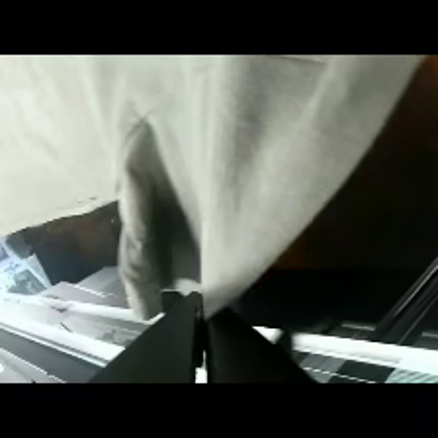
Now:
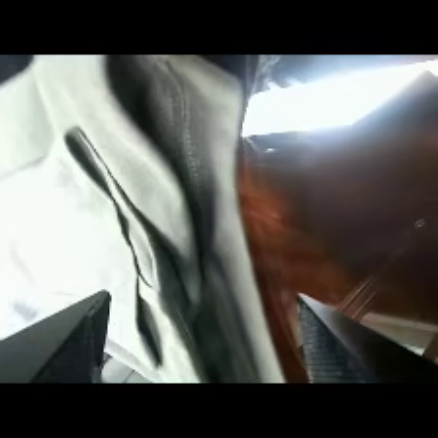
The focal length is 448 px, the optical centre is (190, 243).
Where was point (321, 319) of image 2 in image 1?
on the gripper
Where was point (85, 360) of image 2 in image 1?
on the gripper
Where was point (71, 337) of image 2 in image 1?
on the gripper
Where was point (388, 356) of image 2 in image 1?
on the gripper
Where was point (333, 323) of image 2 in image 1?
on the gripper
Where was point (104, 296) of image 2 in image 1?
on the gripper
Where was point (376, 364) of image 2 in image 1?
on the gripper
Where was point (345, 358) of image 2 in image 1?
on the gripper
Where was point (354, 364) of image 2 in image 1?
on the gripper
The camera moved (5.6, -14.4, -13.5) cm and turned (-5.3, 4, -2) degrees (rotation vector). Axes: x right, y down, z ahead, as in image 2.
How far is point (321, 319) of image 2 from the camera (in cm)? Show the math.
Match in image 1: it moves with the camera, so can't triangulate
Depth by eye ≈ 14.0 cm
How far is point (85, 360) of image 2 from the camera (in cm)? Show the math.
Match in image 1: it moves with the camera, so can't triangulate
Depth by eye ≈ 14.3 cm
